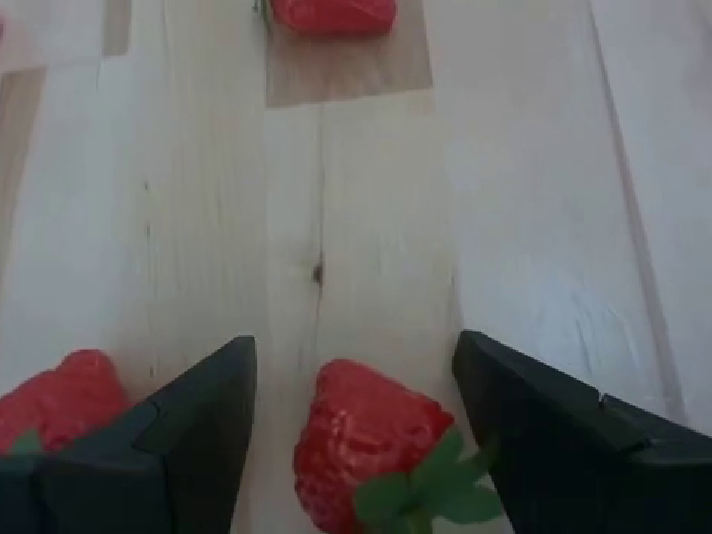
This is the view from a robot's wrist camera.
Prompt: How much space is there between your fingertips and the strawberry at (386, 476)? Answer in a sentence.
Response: The straight-line distance between the gripper tips and the strawberry at (386, 476) is 30 millimeters.

